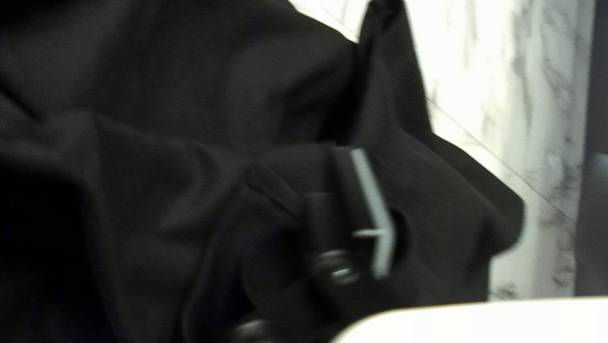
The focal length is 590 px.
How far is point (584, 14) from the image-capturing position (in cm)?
67.9

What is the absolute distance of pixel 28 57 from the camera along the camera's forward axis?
0.150 m

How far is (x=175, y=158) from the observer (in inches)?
7.61

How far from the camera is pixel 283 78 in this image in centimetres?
24.0

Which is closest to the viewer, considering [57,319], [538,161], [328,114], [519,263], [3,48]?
[3,48]

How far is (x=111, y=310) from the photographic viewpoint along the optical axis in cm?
14.7

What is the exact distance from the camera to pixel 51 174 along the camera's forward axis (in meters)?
0.108

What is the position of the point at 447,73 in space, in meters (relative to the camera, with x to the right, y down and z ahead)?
(0.096, -0.067, 0.412)

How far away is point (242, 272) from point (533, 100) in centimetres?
41.7

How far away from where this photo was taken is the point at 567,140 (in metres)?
0.623

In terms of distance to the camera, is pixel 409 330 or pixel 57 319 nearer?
pixel 409 330

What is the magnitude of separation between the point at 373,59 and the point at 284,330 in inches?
7.38

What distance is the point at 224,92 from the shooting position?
219mm

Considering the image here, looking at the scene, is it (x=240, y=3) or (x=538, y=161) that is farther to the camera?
(x=538, y=161)

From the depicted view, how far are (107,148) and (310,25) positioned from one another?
0.404 feet

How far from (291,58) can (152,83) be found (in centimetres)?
7.3

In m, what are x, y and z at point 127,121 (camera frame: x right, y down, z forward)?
(-0.055, -0.016, 0.179)

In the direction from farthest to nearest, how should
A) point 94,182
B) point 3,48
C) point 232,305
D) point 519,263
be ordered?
1. point 519,263
2. point 232,305
3. point 3,48
4. point 94,182

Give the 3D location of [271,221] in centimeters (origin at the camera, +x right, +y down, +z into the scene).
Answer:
(-1.2, 1.9, 21.8)

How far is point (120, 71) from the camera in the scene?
0.564 feet

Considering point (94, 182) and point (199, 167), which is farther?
point (199, 167)

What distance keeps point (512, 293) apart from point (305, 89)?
1.080ft
